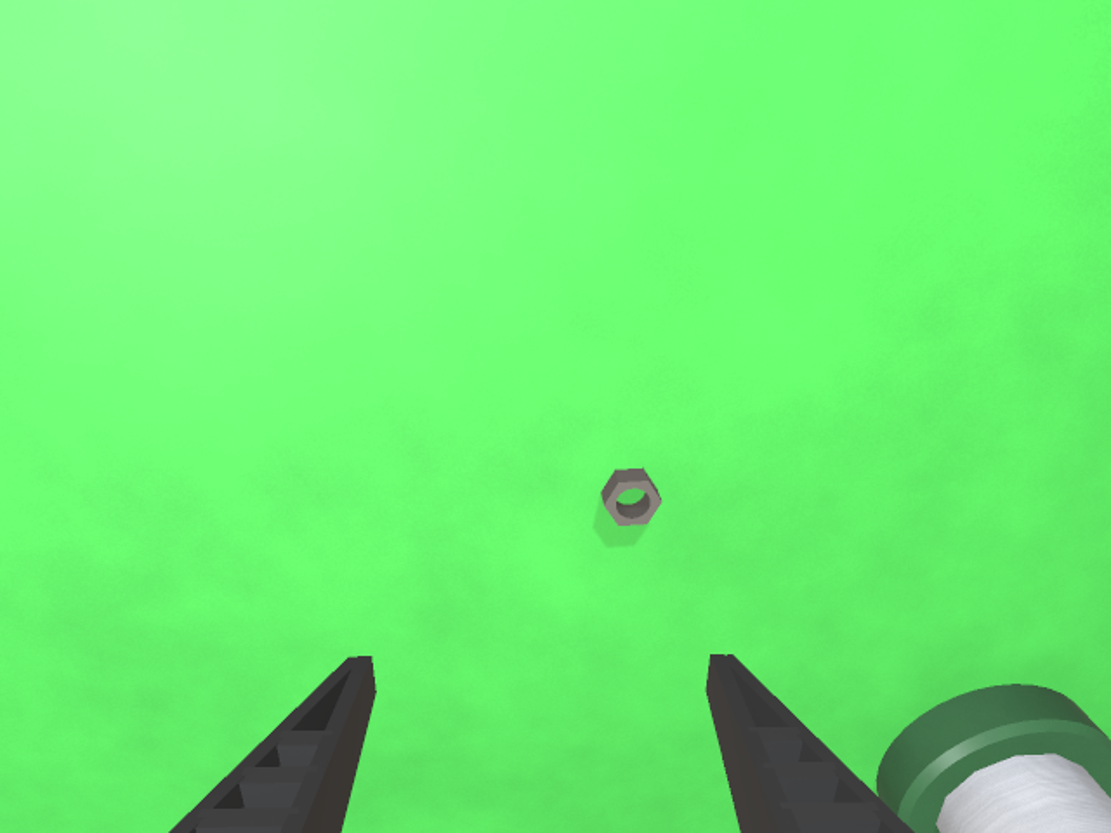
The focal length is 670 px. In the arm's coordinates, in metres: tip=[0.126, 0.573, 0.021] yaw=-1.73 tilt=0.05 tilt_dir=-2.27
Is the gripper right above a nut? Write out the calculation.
Nut: pixel (632, 509)
Spot straight below the gripper: (531, 464)
Error right in the image ≈ 0.033 m
Error up in the image ≈ -0.015 m
Image right, in the arm's axes = (cos(yaw), sin(yaw)) = (cos(-1.73), sin(-1.73)) = (-0.159, -0.987)
Image up, in the arm's axes = (-sin(yaw), cos(yaw)) = (0.987, -0.159)
Move = error right × image right + error up × image up = 0.033 × (-0.159, -0.987) + (-0.015) × (0.987, -0.159) = (-0.020, -0.030) m
New position = tip + move = (0.126, 0.573) + (-0.020, -0.030) = (0.106, 0.543) m
Distance to move = √((-0.020)² + (-0.030)²) = 0.036 m
Lined up (within 0.02 m)? 0.036 ≥ 0.02, so no
